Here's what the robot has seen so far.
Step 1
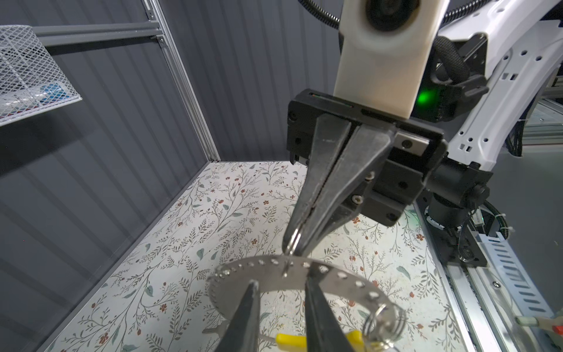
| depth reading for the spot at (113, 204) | 52.7cm |
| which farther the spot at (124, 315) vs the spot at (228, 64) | the spot at (228, 64) |
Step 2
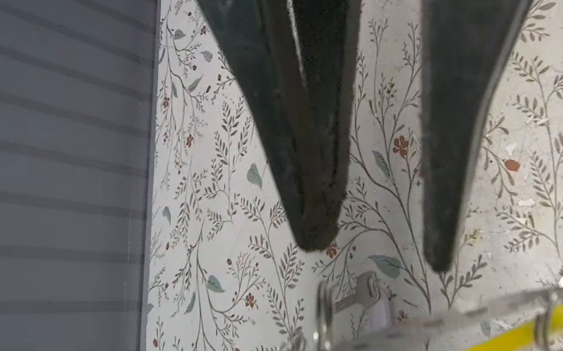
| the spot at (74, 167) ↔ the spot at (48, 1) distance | 22.1cm |
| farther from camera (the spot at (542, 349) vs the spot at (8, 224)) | the spot at (8, 224) |
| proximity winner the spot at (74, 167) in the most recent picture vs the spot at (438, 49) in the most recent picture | the spot at (438, 49) in the most recent picture |
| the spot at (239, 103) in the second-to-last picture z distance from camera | 73.0cm |
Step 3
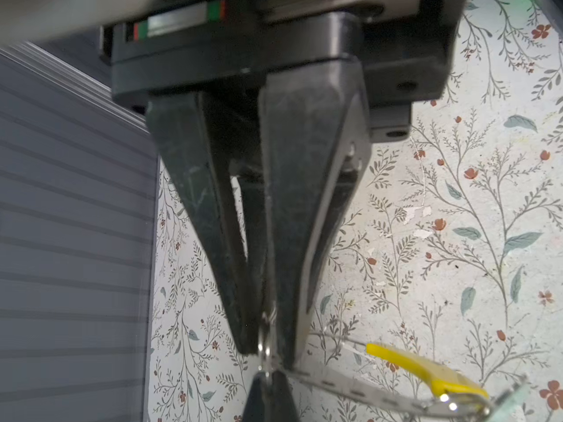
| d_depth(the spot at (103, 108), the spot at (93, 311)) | 16.7cm |
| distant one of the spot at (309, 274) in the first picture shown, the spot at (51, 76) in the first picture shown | the spot at (51, 76) in the first picture shown |
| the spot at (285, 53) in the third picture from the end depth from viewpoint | 59.9cm |
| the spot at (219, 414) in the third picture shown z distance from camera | 43.1cm |
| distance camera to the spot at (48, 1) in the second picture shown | 67.8cm |
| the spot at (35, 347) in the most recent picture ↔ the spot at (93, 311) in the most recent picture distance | 10.3cm |
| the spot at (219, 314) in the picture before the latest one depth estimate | 52.7cm |
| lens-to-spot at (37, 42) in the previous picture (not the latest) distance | 65.7cm |
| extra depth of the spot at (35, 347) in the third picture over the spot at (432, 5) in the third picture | 39.8cm |
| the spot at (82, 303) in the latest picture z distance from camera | 55.0cm |
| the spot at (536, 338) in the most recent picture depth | 25.4cm |
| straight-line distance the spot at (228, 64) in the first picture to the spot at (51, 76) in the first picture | 43.8cm |
